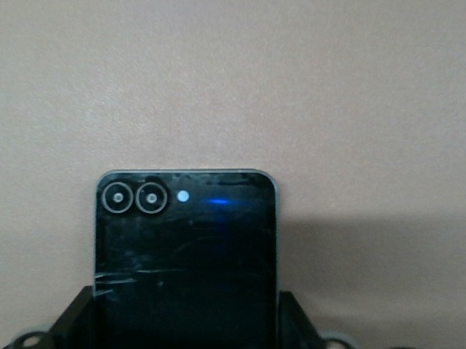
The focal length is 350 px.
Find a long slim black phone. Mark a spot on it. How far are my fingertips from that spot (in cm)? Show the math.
Where the fingertips would meet: at (191, 301), depth ≈ 16.4 cm
Long slim black phone: at (185, 286), depth ≈ 13.6 cm
Forward = object depth - fingertip depth = 13.6 - 16.4 = -2.8 cm
Right of the fingertips ≈ 0.0 cm
Down from the fingertips ≈ -1.6 cm
Total distance = √(forward² + right² + down²) = √((-2.8)² + 0.0² + (-1.6)²) = 3.2 cm
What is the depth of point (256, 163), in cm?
14.9
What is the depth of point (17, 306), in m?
0.154
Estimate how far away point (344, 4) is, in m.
0.149
